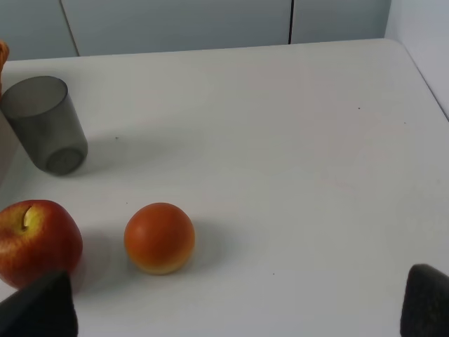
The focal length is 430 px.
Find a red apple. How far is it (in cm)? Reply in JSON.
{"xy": [35, 242], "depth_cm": 36.4}
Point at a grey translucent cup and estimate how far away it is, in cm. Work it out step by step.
Position in the image: (45, 126)
Endpoints: (22, 80), (77, 168)
Span in pixels = sqrt((77 - 22)^2 + (168 - 80)^2) = 104 px
Physical span: about 11.4 cm
Depth = focal length * physical span / span in pixels = 430 * 11.4 / 104 = 47.1 cm
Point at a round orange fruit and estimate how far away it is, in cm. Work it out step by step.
Position in the image: (159, 238)
Endpoints: (159, 203), (159, 274)
Span in pixels = 274 - 203 = 71 px
Physical span: about 6.7 cm
Depth = focal length * physical span / span in pixels = 430 * 6.7 / 71 = 40.6 cm
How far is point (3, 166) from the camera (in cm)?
51.8
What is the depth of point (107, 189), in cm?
49.1
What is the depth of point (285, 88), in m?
0.61
